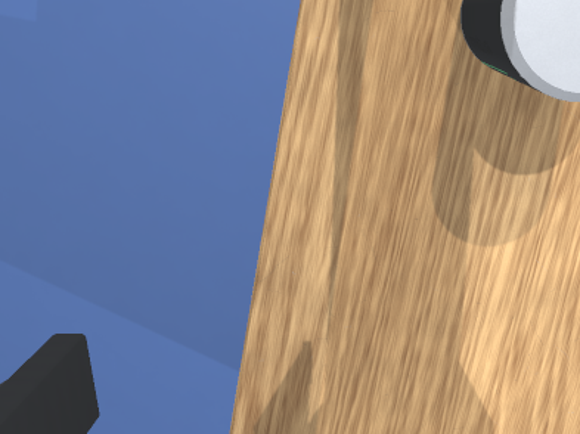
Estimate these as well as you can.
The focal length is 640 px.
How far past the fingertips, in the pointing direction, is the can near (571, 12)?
6.5 in
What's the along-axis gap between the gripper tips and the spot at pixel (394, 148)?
11.2 in
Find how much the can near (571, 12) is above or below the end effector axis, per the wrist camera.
up: 1.8 in
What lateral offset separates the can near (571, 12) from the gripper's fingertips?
right: 2.8 in
